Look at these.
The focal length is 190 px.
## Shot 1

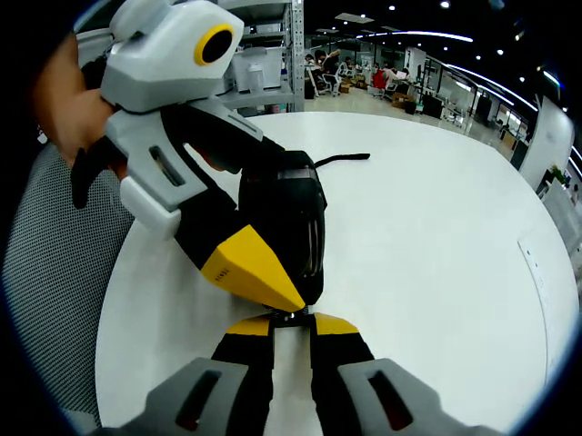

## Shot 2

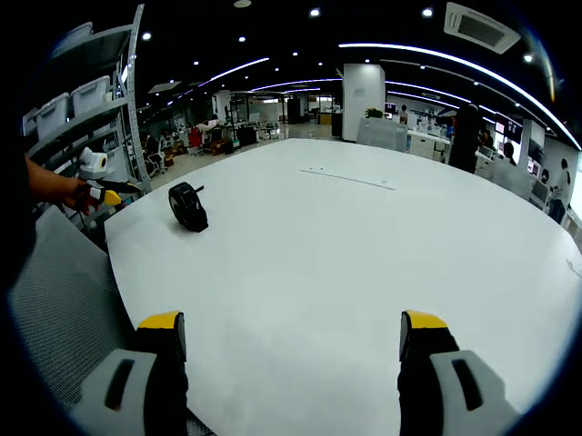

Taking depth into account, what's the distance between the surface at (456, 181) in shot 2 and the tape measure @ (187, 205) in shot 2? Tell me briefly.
They're about 0.889 m apart.
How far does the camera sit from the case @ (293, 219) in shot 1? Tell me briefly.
That's 0.088 m.
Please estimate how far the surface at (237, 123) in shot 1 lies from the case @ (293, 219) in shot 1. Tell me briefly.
Roughly 0.092 m.
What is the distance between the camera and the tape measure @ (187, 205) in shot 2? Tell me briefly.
About 0.319 m.
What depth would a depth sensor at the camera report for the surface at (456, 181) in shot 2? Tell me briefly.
0.549 m.
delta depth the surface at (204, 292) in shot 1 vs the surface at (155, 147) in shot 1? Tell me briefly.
Roughly 0.070 m farther from the camera.
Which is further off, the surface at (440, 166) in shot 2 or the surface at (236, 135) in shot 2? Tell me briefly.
The surface at (236, 135) in shot 2, I'd say.
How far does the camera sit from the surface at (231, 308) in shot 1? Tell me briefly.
0.127 m, roughly.
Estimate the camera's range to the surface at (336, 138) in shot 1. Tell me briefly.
0.303 m or so.
